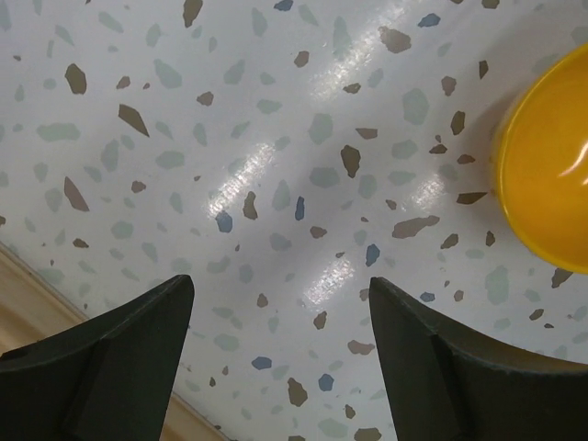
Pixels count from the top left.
est. distance the surface at column 150, row 144 to the surface at column 537, row 220 = 0.243m
the surface at column 469, row 346 camera depth = 0.077m
depth of the surface at column 466, row 277 = 0.241m
more distant of the surface at column 537, row 220 / the surface at column 322, row 241 = the surface at column 322, row 241
camera-to-surface at column 150, row 144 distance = 0.241m
range to the surface at column 106, row 107 = 0.238m
d(the surface at column 569, row 222, the surface at column 466, row 277) = 0.068m
